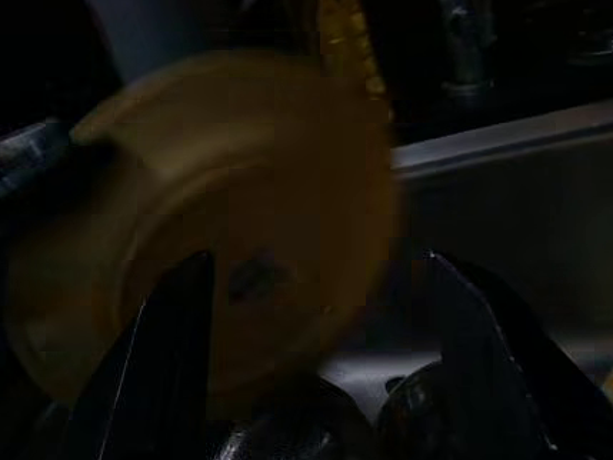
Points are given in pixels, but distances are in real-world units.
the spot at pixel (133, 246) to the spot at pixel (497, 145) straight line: 310 mm.
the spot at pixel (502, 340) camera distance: 84 mm.
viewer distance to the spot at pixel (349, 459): 323 mm.
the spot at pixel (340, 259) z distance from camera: 248 mm.
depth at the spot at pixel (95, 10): 462 mm.
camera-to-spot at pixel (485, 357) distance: 88 mm.
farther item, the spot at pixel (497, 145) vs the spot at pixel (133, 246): The spot at pixel (497, 145).
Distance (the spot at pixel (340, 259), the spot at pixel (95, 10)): 348 mm.
